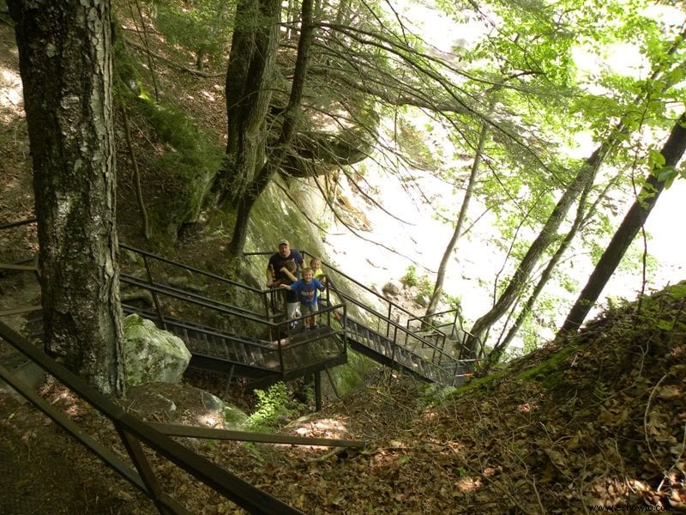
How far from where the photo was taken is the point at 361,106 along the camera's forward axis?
10.7 metres

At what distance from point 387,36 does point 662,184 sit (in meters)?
5.20

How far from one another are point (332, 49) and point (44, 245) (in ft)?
19.5

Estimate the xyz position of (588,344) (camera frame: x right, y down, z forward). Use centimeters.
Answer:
(266, 94, 471)

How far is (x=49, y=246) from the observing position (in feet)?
11.3

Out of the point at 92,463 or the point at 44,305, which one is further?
the point at 44,305

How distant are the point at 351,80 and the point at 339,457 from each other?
296 inches

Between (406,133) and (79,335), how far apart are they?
9.89 meters

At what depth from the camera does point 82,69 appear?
121 inches

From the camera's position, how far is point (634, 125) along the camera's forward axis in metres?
4.06

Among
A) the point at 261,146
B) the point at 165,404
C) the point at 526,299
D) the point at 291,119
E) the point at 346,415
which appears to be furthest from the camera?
the point at 526,299

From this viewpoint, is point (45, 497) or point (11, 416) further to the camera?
point (11, 416)

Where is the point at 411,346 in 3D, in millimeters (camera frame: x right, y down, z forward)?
(2325, 3027, 14805)

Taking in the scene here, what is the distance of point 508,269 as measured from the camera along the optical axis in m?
23.2

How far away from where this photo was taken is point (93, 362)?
392 cm

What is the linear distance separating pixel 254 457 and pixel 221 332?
4.17 metres

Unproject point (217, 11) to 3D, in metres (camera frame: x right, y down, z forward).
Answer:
(-2.15, -4.21, 7.43)

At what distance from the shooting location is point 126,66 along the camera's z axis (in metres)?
8.75

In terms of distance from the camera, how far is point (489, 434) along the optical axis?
3.98 m

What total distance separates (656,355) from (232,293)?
7.78 meters

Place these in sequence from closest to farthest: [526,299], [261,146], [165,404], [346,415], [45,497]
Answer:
[45,497] < [165,404] < [346,415] < [261,146] < [526,299]

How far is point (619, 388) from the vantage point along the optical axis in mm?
3723

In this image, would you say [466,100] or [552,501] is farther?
[466,100]
